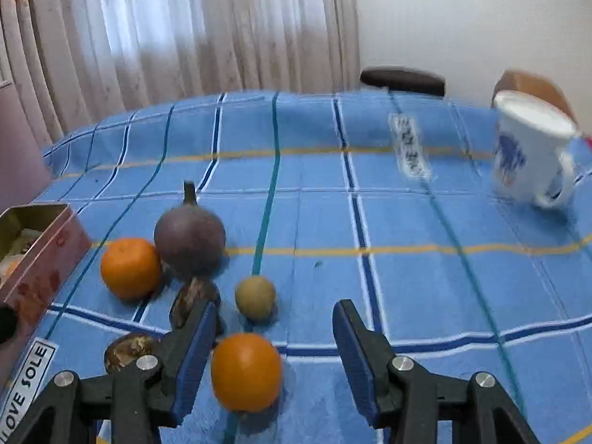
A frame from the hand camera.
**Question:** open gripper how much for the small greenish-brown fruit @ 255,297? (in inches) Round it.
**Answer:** 1 in

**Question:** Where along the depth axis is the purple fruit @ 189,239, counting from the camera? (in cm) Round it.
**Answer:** 18 cm

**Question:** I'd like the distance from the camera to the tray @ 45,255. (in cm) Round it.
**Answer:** 19 cm

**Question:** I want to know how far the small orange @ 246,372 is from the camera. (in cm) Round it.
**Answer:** 12 cm

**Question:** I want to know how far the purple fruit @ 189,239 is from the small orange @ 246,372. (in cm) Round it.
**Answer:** 10 cm

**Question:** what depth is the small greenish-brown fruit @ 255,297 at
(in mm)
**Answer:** 163 mm

